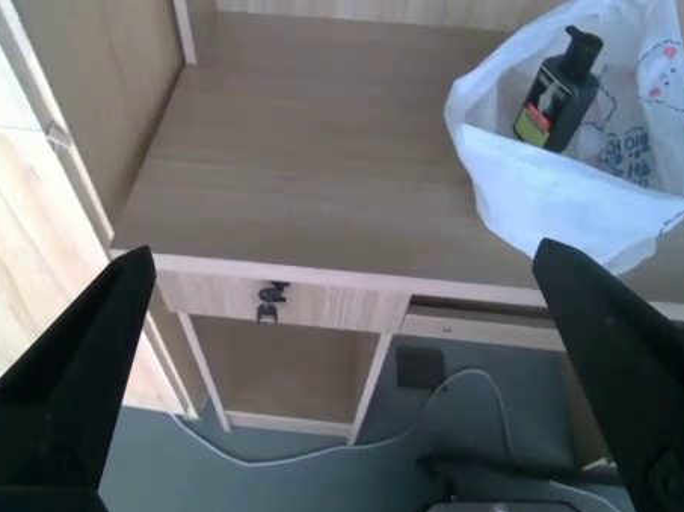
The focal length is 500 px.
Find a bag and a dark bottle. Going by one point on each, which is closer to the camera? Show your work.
Bag: at (600, 197), depth ≈ 44.2 cm
Dark bottle: at (562, 92), depth ≈ 52.9 cm
Depths: 44.2 < 52.9
Closer to the camera: bag
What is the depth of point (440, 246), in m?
0.519
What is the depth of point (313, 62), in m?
0.703
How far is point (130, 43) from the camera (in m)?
0.558
